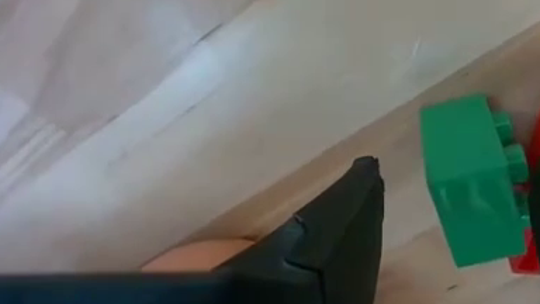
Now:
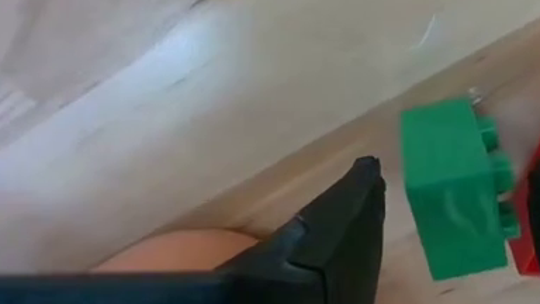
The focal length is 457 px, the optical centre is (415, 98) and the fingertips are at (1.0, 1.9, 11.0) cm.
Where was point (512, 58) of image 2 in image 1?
[496, 71]
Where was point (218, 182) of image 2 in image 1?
[234, 195]
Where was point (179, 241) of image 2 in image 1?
[199, 250]
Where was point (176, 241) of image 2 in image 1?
[197, 250]
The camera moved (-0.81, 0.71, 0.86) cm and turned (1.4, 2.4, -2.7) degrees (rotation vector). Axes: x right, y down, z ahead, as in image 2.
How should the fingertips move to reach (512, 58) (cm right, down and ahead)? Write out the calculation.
Match in image 1: (496, 71)
Lens distortion: small
Corrected for the turn = (496, 71) rotated by (-1.4, -2.4, 2.7) degrees = (477, 86)
Shift in x = 477 − 512 = -35 px
Pixels from centre = 477 − 415 = 62 px
Depth = (focal length × move right − pixels from centre × move ahead) / shift = (457 × (-0.81) − 62 × 0.86) / (-35) = (-370.17 − 53.32) / (-35) = -423.49 / (-35) = 12.1 cm
Right of the camera = (x − centre x) × depth / focal length = (512 − 415) × 12.1 / 457 = 2.6 cm
Down from the camera = (y − centre y) × depth / focal length = (58 − 98) × 12.1 / 457 = -1.1 cm
From the fingertips = (right, down, depth) − fingertips = (2.6, -1.1, 12.1) − (1.0, 1.9, 11.0) = (1.6, -3.0, 1.1) cm
Is that point where the fingertips would close? no
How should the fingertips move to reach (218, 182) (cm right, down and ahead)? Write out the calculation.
Match in image 1: (234, 195)
Lens distortion: small
Corrected for the turn = (234, 195) rotated by (-1.4, -2.4, 2.7) degrees = (206, 199)
Shift in y = 199 − 182 = 17 px
Pixels from centre = 199 − 98 = 101 px
Depth = (focal length × move down − pixels from centre × move ahead) / shift = (457 × 0.71 − 101 × 0.86) / 17 = (324.47 − 86.86) / 17 = 237.61 / 17 = 14.0 cm
Right of the camera = (x − centre x) × depth / focal length = (218 − 415) × 14.0 / 457 = -6.0 cm
Down from the camera = (y − centre y) × depth / focal length = (182 − 98) × 14.0 / 457 = 2.6 cm
From the fingertips = (right, down, depth) − fingertips = (-6.0, 2.6, 14.0) − (1.0, 1.9, 11.0) = (-7.0, 0.7, 3.0) cm
Is that point where the fingertips would close? no
